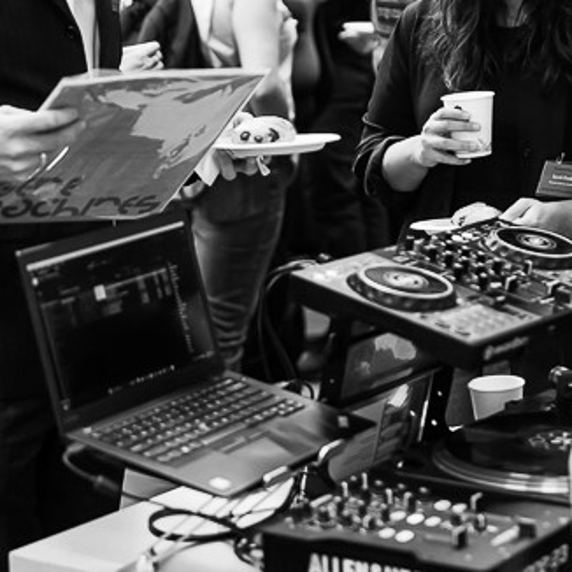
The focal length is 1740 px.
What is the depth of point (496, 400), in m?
2.666
